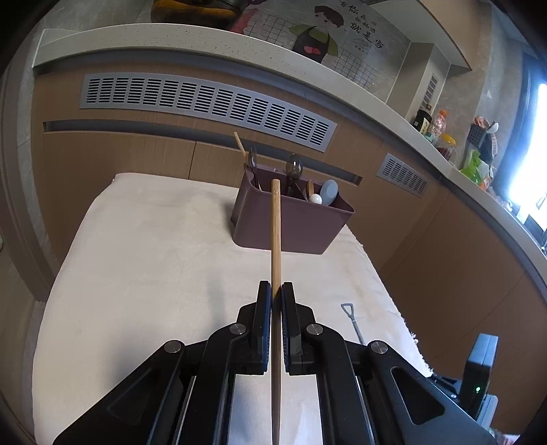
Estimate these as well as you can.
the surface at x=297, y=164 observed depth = 34.4 cm
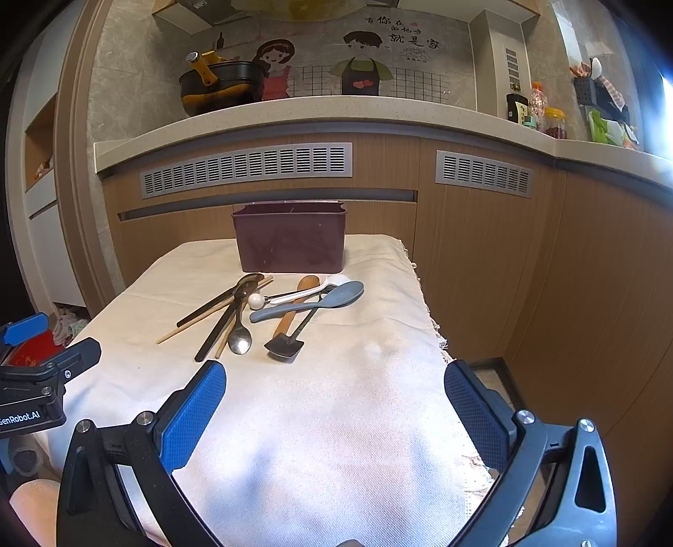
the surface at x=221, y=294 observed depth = 36.3 cm
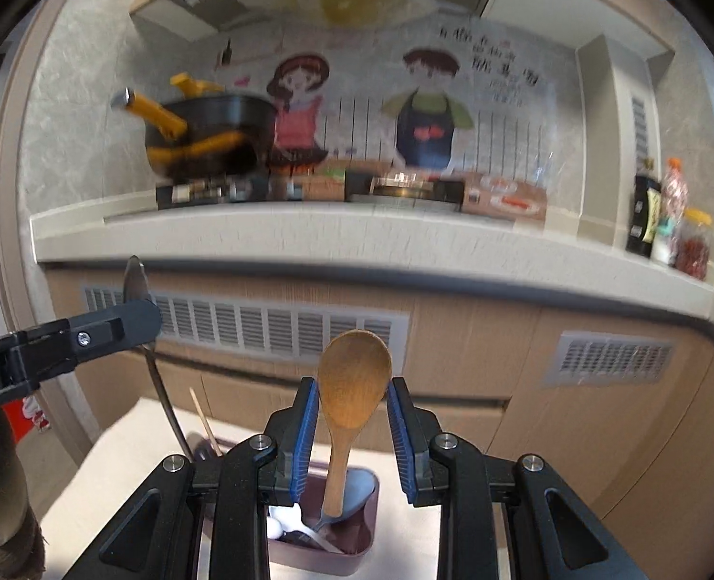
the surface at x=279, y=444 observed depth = 6.8 cm
